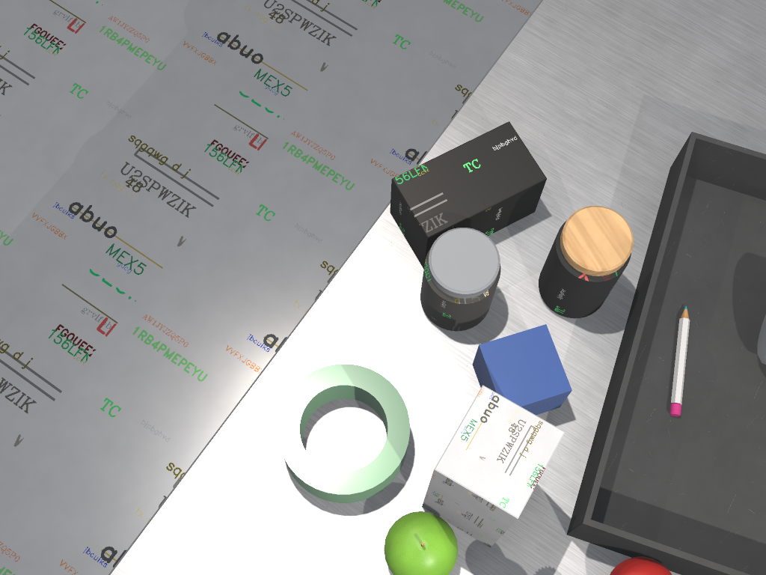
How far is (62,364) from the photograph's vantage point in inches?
65.21

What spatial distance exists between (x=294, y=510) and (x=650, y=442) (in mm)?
326

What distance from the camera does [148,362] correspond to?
165.9 centimetres

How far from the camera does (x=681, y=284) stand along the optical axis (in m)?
1.015

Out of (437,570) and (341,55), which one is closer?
(437,570)

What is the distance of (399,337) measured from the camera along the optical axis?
3.270 feet

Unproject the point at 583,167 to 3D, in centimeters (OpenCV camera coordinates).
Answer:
(20.0, -12.0, 105.9)

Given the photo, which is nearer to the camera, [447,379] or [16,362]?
[447,379]

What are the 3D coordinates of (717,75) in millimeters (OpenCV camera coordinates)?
(345, -218, 1097)

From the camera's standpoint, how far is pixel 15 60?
1840 mm

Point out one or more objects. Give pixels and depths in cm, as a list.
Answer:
- box (491, 466): 77.1 cm
- jar (460, 278): 90.7 cm

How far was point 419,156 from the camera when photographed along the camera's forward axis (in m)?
1.787

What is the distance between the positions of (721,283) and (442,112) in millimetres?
881

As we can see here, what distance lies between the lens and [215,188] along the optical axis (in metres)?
1.763

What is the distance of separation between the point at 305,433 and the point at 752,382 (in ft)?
1.361

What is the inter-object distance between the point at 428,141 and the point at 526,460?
1.090 m

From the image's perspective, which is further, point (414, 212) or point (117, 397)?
point (117, 397)

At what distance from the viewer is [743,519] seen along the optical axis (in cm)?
94.0
